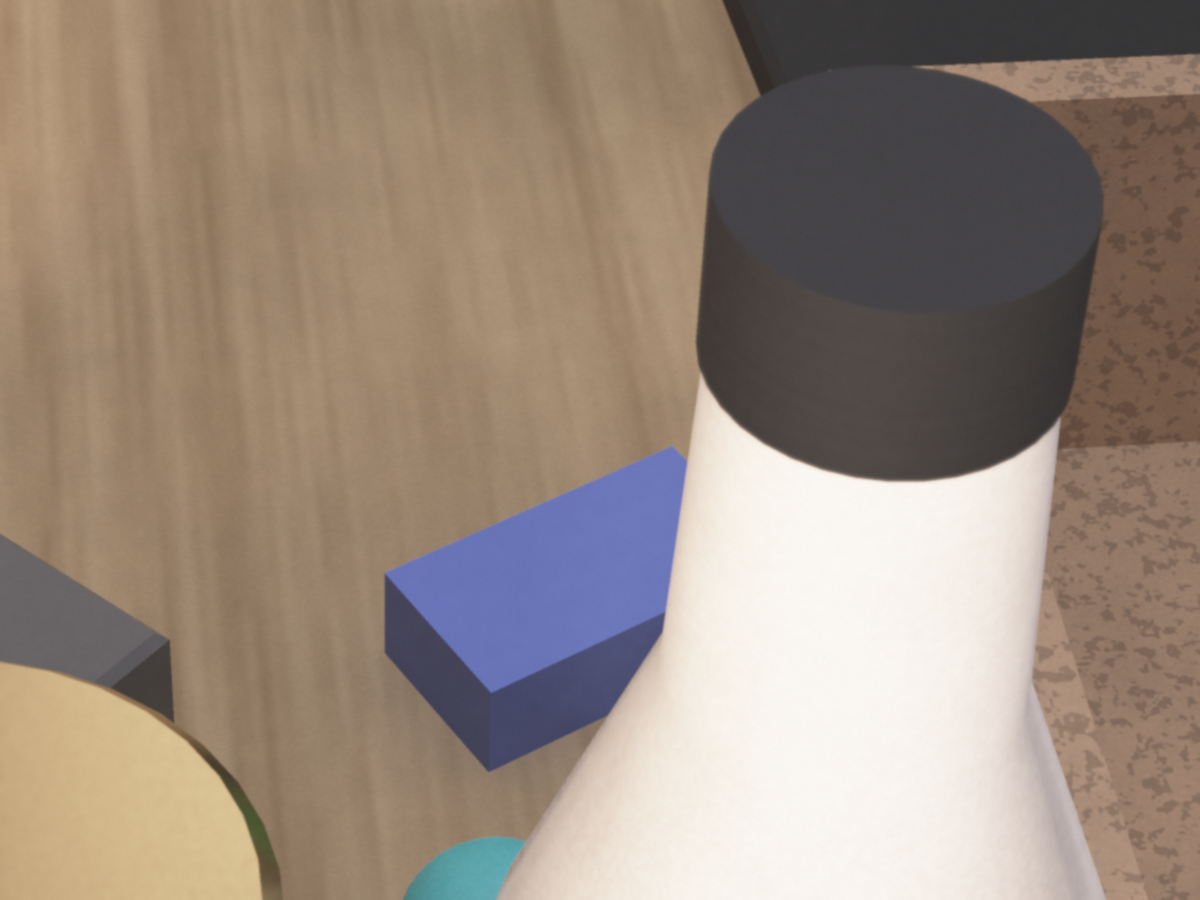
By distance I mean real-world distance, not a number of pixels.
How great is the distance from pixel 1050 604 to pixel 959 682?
0.17 m

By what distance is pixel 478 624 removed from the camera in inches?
21.14

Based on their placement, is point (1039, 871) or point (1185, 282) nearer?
point (1039, 871)

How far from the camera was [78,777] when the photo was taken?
1.107 feet

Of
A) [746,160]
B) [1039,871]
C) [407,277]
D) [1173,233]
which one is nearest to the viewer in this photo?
[746,160]

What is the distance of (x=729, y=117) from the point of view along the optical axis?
2.159 ft

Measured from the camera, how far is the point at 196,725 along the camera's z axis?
1.782 feet

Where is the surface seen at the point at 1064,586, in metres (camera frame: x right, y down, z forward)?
(0.073, 0.021, 0.568)

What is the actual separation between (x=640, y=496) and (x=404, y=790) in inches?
2.38

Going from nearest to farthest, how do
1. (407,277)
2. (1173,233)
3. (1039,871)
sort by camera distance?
(1039,871) < (1173,233) < (407,277)

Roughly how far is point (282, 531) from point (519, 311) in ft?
0.22

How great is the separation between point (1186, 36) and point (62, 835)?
1.252 ft

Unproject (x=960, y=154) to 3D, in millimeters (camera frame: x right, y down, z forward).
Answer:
(28, -23, 278)

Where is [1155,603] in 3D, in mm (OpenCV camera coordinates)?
(87, 24, 567)

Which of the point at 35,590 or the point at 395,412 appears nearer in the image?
the point at 35,590

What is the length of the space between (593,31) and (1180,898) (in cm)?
22.6

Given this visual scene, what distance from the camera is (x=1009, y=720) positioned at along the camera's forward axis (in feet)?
0.99

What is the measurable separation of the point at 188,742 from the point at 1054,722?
14.3 cm

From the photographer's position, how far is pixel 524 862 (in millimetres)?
335

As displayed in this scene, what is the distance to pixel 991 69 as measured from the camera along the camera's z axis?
1.794ft

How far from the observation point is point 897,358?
0.875 feet

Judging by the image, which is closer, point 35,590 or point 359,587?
point 35,590

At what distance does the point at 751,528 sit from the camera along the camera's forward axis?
0.934 ft
